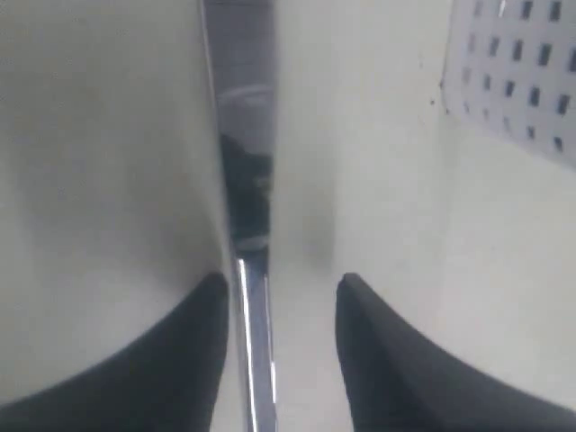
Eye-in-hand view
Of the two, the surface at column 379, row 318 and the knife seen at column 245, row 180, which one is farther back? the knife seen at column 245, row 180
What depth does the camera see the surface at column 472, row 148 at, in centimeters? ~15.1 cm
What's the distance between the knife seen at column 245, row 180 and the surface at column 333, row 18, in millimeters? ~50 mm
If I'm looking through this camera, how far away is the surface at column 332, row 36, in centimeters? ~12.1 cm
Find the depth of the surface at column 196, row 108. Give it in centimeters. ~11.5 cm
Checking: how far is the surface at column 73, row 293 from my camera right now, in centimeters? ~12.1 cm
